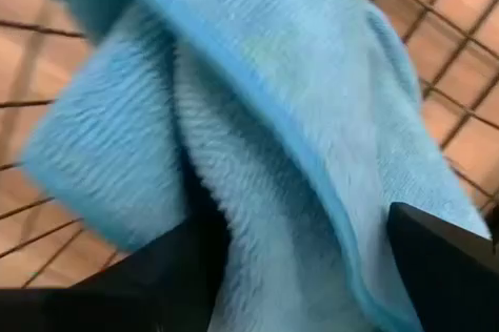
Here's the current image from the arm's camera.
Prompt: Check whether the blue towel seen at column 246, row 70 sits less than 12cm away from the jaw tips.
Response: yep

